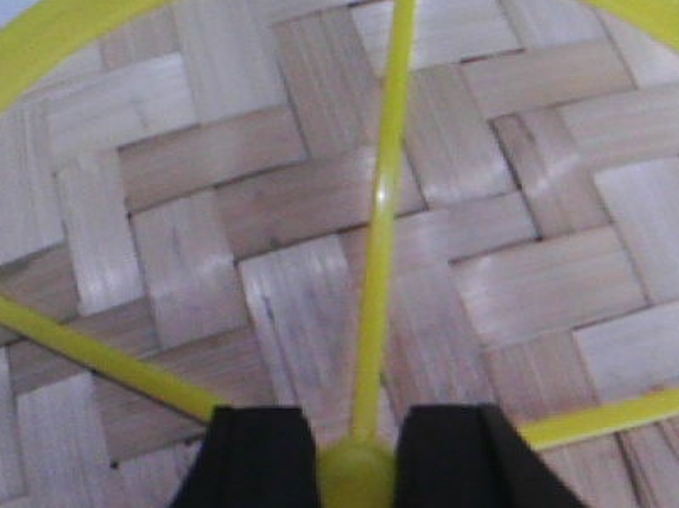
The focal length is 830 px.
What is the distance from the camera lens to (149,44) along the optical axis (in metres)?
0.157

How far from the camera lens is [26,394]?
0.455ft

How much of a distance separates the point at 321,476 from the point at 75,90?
0.087 meters

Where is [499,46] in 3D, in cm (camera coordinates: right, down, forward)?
(3.0, -3.9, 15.6)

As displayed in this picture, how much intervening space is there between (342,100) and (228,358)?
50 millimetres

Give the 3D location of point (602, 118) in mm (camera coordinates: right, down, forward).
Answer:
(48, -25, 151)

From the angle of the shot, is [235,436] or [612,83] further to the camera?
[612,83]

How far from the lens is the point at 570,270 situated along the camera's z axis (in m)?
0.141

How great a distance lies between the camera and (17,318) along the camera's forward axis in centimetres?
14.3

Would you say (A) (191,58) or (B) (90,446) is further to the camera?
(A) (191,58)

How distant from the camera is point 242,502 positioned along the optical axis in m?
0.092

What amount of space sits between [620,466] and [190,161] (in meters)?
0.088

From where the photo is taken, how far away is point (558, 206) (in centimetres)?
14.4

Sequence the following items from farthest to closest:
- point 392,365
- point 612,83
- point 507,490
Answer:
point 612,83 > point 392,365 > point 507,490

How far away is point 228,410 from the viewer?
108 mm

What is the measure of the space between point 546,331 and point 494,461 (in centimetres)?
4.3

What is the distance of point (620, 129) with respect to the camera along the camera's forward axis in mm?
150

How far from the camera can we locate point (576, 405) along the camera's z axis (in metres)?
0.133

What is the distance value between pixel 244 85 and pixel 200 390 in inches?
2.21

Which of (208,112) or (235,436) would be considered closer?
(235,436)

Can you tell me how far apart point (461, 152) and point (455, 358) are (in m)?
0.037

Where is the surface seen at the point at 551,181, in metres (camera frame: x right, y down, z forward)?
(0.037, -0.013, 0.145)

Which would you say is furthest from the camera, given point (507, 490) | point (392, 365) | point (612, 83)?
point (612, 83)
